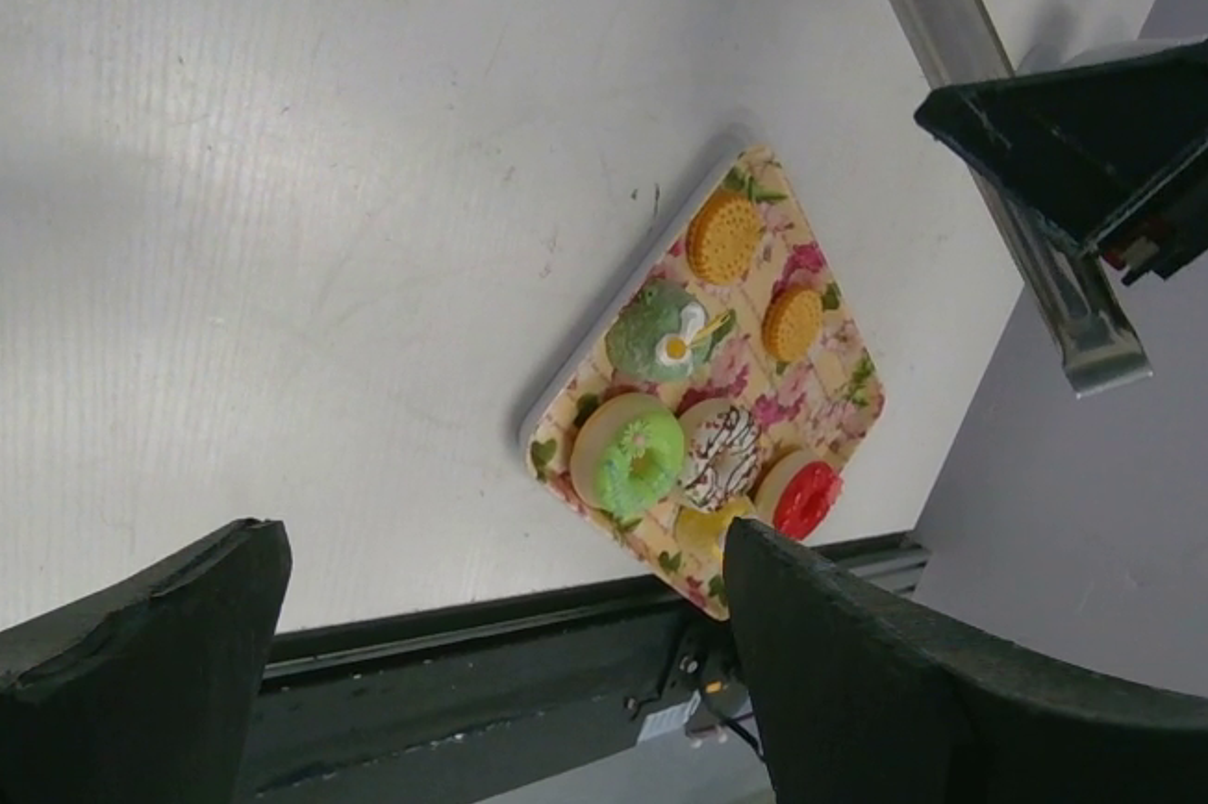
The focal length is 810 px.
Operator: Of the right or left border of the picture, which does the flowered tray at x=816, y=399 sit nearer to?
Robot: right
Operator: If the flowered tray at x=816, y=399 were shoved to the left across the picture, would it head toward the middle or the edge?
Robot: the middle
